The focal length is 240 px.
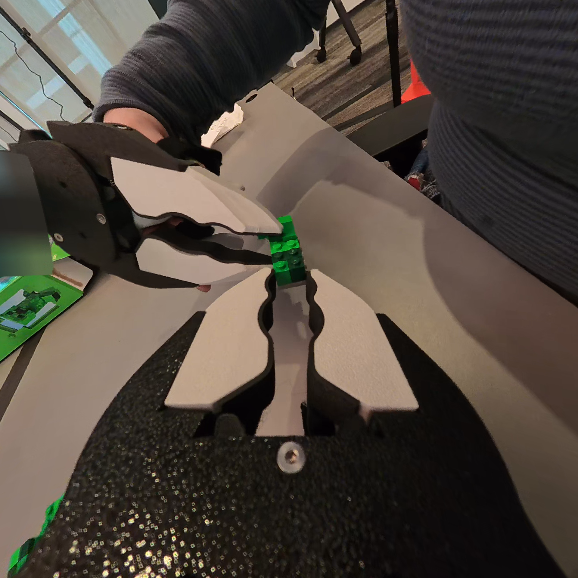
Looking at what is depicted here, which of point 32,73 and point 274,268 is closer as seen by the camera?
point 274,268

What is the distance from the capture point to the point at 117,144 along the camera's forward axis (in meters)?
0.12

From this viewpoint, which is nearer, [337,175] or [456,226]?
[456,226]

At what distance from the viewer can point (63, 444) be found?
0.24 metres

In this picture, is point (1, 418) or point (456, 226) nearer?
point (456, 226)

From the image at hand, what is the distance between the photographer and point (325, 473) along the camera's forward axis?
0.155 ft

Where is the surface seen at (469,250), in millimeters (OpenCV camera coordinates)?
(126, -27, 170)

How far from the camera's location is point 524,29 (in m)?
0.07

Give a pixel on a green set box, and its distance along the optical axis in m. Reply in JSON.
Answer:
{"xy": [28, 309], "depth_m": 0.382}

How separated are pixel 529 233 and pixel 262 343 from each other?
6.00 inches

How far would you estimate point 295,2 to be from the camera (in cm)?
20.4

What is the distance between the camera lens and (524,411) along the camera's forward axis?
11.6cm

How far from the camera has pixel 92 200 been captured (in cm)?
13.5

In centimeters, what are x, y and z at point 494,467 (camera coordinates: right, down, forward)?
(4.4, 3.8, 5.2)

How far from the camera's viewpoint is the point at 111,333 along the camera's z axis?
312mm

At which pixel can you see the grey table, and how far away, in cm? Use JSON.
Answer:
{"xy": [391, 281], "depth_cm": 18.3}

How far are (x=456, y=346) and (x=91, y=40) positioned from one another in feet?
14.84

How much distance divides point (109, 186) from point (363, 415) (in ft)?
0.54

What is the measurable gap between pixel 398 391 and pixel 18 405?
473mm
